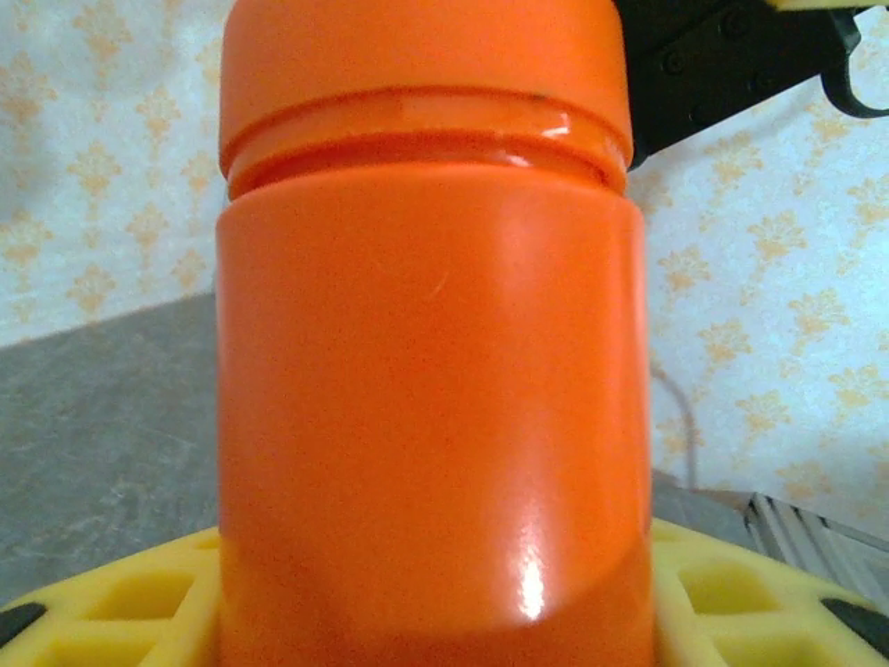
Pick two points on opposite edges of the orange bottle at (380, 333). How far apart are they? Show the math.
Physical size: about 4.7 cm
Edges: (219, 334), (645, 332)
Size in pixels = sqrt((645 - 219)^2 + (334 - 332)^2) = 426 px
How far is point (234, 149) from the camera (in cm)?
6.0
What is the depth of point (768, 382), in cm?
60.8
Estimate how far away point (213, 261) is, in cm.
74.2
